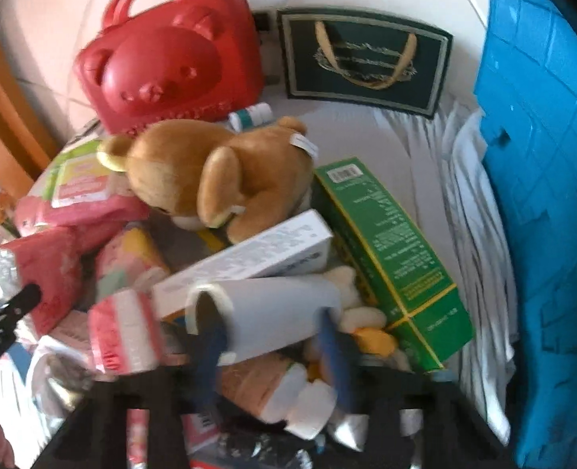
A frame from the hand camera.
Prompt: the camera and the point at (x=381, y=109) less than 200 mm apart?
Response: No.

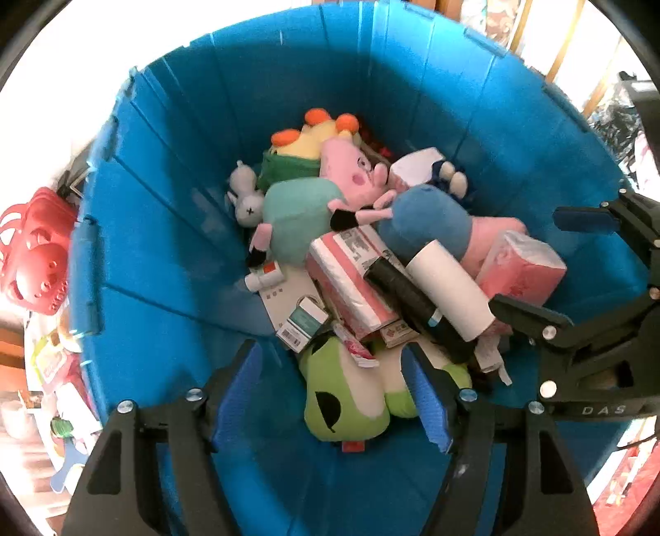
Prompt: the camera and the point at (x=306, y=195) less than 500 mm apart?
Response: Yes.

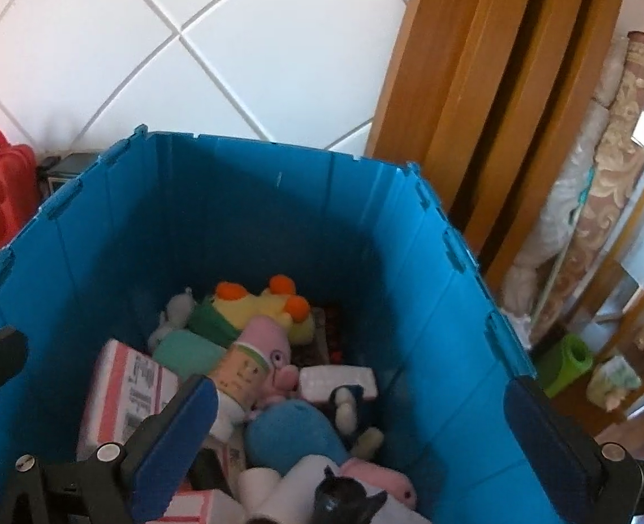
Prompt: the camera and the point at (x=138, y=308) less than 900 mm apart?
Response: Yes.

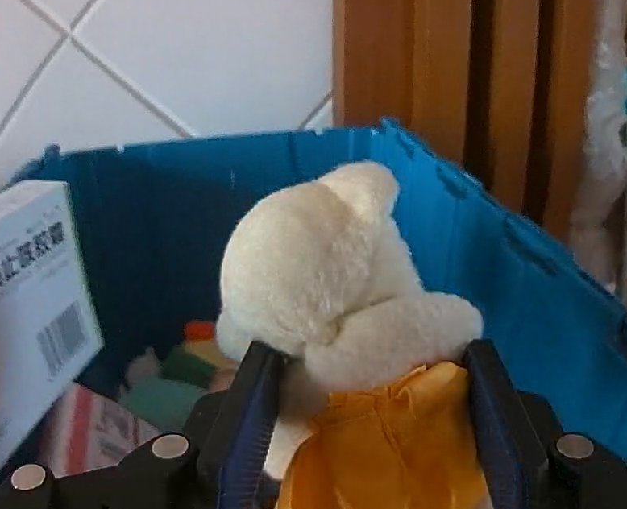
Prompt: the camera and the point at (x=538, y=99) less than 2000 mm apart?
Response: Yes.

